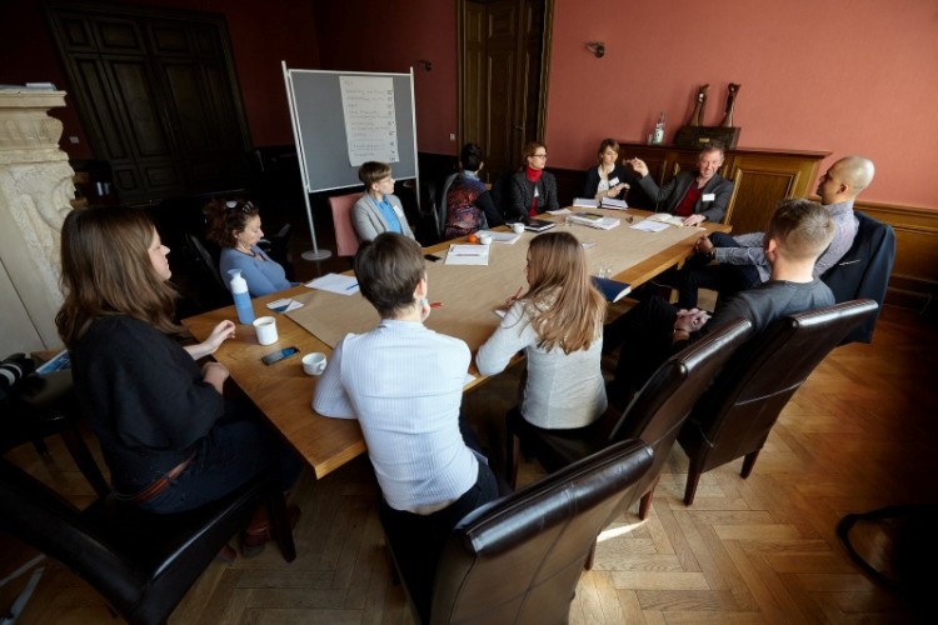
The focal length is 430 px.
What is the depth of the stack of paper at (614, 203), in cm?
345.1
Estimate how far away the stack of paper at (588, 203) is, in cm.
353.9
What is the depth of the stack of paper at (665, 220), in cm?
306.3
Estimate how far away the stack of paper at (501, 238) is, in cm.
265.4
